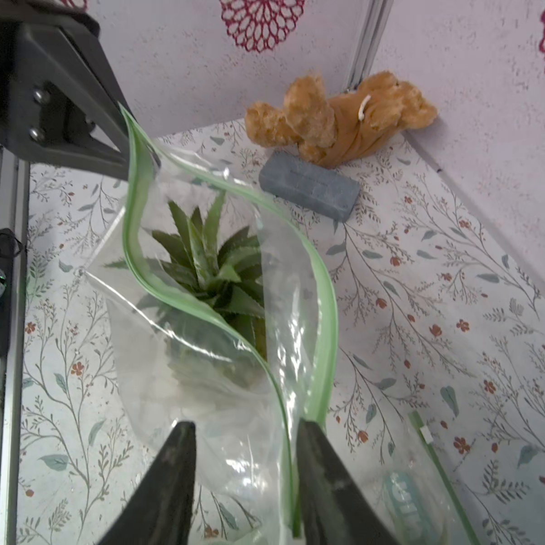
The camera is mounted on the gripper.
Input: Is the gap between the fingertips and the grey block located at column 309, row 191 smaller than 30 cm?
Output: No.
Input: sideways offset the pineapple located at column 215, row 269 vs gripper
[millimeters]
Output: Left by 22 mm.
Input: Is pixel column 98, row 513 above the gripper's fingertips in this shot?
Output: No.
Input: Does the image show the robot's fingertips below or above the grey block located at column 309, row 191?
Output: Below.
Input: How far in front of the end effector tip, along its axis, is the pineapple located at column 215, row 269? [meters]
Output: 0.117 m.
